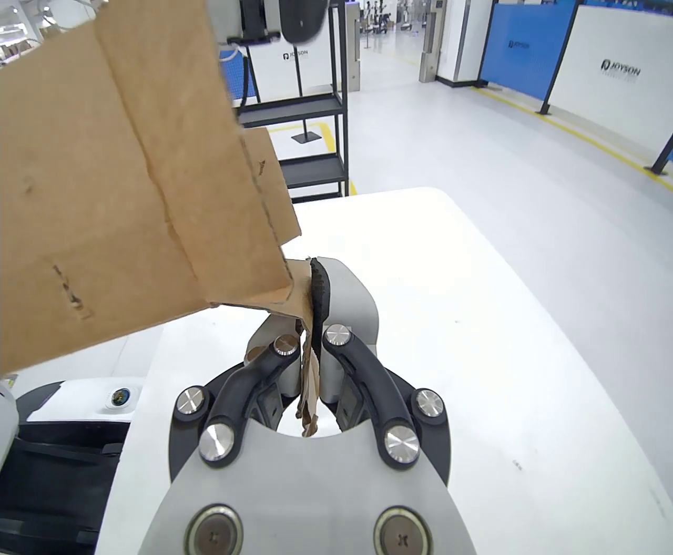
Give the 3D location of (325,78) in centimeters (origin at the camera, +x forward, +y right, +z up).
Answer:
(309.3, 6.6, 254.3)

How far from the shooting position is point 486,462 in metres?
0.253

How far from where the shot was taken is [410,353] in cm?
34.3

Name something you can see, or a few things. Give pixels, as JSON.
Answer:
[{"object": "carton", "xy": [121, 184]}]

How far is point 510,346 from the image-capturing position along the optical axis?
32.9 cm

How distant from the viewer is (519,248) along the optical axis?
4.373ft

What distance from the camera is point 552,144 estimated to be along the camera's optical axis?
2.097 metres

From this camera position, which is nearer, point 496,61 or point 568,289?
point 568,289

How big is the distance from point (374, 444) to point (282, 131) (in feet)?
11.442

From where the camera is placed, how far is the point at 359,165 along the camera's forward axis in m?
2.185

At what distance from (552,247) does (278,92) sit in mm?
3699

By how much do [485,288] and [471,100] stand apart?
13.086ft

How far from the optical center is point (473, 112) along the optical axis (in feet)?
9.158

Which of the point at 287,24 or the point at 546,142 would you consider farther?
the point at 546,142

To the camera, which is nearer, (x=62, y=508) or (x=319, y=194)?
(x=62, y=508)

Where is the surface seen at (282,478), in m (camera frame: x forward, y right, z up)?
(0.056, -0.008, -0.043)

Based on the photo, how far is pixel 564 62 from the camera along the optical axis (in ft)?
7.127

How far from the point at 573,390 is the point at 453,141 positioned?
2683 millimetres
